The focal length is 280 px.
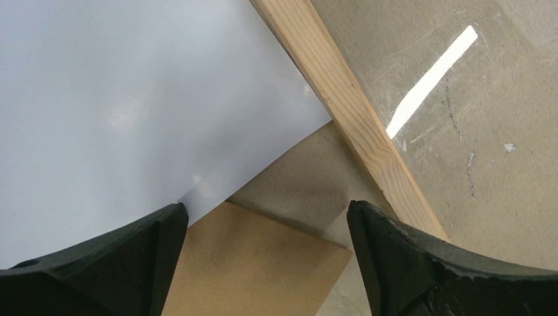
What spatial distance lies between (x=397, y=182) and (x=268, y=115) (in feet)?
0.234

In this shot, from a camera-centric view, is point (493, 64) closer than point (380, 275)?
No

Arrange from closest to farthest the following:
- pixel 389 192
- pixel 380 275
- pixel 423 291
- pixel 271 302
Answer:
1. pixel 423 291
2. pixel 380 275
3. pixel 389 192
4. pixel 271 302

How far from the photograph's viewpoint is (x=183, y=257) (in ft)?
0.531

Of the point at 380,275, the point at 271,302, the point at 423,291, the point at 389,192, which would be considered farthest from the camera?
the point at 271,302

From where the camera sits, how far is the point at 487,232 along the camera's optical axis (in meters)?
0.171

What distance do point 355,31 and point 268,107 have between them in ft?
0.180

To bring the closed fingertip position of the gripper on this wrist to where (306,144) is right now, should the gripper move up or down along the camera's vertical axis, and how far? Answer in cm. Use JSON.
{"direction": "up", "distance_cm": 3.4}

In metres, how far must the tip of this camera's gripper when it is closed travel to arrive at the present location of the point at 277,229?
0.018

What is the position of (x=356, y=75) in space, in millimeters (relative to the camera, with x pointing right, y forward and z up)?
(37, 140, 42)

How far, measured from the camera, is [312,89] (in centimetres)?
13.2

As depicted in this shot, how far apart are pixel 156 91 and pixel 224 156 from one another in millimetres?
45

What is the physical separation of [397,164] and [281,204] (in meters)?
0.064

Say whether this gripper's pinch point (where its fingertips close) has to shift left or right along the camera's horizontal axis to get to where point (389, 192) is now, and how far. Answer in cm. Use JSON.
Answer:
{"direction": "right", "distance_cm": 6.0}

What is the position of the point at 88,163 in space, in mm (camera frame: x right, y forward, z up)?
(-100, 144, -1)

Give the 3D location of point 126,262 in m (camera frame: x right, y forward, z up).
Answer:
(-0.052, 0.093, -0.034)

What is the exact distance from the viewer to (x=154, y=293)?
0.113 meters

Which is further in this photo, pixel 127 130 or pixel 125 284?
pixel 127 130

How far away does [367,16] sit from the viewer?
0.133 metres

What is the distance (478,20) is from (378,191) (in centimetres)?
9.7

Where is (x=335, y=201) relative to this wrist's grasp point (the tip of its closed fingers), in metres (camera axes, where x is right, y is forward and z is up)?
(0.037, 0.011, 0.002)

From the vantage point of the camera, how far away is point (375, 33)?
13.5 centimetres

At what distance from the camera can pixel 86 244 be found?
9.0cm

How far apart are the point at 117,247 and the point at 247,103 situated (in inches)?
3.27

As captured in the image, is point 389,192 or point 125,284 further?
point 389,192

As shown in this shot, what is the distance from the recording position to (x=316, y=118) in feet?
0.471

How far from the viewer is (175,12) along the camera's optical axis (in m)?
0.127
